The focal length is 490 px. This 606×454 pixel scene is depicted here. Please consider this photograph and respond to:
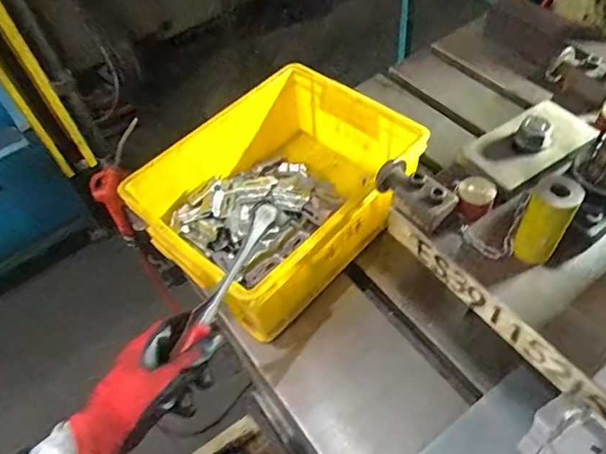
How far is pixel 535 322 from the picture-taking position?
1.544 ft

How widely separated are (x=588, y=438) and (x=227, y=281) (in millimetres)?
336

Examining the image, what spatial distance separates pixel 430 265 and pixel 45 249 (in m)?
1.791

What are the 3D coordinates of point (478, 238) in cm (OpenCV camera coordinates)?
(19.3, 1.3, 53.4)

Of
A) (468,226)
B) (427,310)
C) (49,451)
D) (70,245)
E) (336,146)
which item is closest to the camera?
(49,451)

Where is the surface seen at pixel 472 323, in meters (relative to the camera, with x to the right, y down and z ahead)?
(0.215, 0.122, 0.617)

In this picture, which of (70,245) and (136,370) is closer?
(136,370)

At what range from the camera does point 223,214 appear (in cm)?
67.5

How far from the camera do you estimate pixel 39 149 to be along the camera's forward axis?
165.0cm

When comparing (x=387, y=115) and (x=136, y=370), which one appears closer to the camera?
(x=136, y=370)

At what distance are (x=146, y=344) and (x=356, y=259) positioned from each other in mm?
336

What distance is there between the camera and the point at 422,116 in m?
0.839

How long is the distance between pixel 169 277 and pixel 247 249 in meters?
0.411

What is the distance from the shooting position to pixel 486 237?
53.6 cm

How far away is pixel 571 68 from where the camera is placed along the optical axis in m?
0.662

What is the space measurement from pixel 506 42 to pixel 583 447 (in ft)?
2.494

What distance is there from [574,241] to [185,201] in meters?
0.495

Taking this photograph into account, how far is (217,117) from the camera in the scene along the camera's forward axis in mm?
698

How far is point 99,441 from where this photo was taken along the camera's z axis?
38.4 cm

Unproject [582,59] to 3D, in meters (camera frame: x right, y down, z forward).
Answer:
(0.378, -0.226, 0.655)

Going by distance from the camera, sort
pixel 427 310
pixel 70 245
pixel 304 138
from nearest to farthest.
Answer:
pixel 427 310, pixel 304 138, pixel 70 245

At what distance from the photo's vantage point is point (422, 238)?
0.551m

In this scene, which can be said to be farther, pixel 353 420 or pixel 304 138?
pixel 304 138
